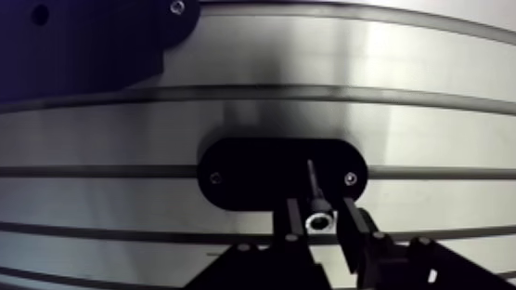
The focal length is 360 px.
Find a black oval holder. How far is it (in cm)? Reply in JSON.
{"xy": [245, 174], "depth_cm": 21.2}
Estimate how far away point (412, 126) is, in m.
0.209
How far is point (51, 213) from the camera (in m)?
0.238
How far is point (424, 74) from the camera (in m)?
0.195
